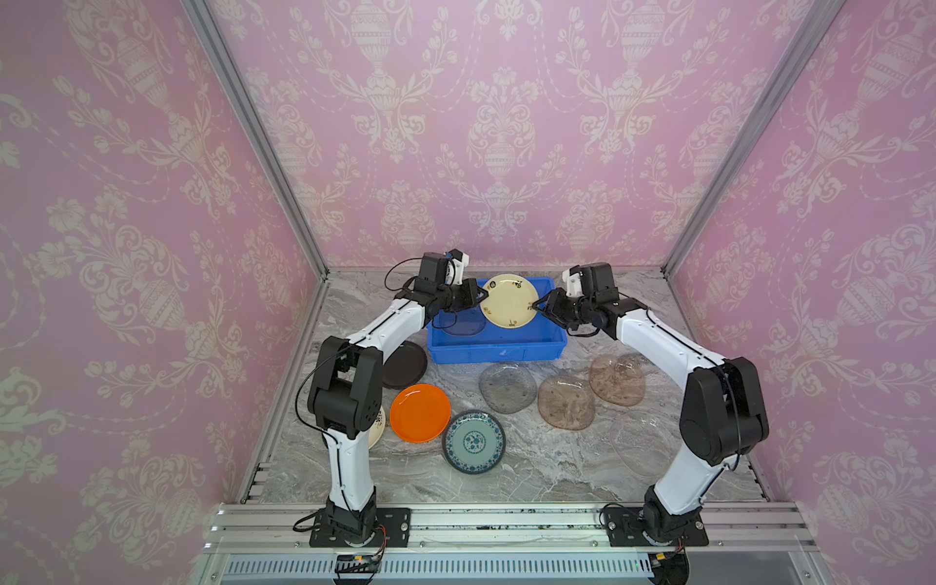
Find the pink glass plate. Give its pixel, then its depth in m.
(614, 380), 0.976 m
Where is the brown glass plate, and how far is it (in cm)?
(566, 401), 93.6 cm
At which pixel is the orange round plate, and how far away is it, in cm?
(425, 415), 89.6 cm
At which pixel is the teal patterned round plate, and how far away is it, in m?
(474, 442), 0.866 m
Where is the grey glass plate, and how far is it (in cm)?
(508, 387), 96.1 cm
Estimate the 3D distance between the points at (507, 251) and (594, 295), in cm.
53.1
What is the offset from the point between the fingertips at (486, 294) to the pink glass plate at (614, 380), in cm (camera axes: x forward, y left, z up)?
3.4, -34.6, -23.0
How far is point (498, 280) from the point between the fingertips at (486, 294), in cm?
4.9
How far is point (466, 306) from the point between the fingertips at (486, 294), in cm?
10.8
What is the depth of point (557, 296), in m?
0.82
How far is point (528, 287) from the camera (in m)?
0.94
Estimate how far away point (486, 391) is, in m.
0.95
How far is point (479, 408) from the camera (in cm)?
92.6
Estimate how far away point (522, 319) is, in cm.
89.8
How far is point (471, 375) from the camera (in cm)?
98.9
